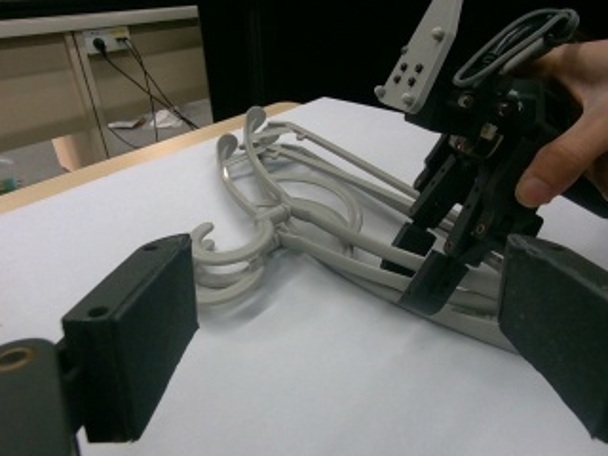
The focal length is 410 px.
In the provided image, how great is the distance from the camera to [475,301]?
0.840 feet

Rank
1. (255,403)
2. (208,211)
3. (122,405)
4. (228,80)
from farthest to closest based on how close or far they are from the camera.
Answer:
(228,80) > (208,211) > (255,403) > (122,405)

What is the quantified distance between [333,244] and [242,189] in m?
0.133

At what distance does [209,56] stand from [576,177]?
1354mm

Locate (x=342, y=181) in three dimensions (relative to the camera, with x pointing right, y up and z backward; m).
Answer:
(0.040, 0.048, -0.426)

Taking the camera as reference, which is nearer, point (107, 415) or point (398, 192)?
point (107, 415)

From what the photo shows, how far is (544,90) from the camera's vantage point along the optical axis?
20.0cm

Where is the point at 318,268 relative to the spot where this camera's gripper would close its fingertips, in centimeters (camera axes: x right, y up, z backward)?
(-0.1, -2.4, -20.3)

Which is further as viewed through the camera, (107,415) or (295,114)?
(295,114)

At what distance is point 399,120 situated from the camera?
0.583m

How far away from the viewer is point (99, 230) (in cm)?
36.9

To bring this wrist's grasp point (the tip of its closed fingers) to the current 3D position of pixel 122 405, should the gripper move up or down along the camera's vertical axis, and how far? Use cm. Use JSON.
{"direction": "down", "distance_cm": 2.2}

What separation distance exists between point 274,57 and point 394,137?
3.068ft

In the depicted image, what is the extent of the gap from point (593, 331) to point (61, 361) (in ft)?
0.291

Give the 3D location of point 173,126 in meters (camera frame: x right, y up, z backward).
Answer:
(-0.557, 0.436, -1.779)

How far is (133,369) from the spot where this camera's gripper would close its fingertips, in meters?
0.062

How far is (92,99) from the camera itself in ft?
4.746

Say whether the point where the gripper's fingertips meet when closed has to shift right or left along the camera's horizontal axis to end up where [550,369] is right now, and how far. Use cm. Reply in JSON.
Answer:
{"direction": "right", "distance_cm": 3.8}

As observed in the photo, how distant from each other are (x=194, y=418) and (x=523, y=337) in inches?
7.07

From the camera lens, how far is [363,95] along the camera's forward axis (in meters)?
1.178

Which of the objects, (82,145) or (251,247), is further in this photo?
(82,145)

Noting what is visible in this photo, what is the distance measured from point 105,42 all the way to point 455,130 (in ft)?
4.944

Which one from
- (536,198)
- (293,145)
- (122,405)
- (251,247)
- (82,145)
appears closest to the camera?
(122,405)

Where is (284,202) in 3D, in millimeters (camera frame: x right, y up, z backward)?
(-17, 22, -362)

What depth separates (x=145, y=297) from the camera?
7.5 centimetres

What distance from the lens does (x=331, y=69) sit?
3.989 ft

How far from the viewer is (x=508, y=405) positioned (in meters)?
0.216
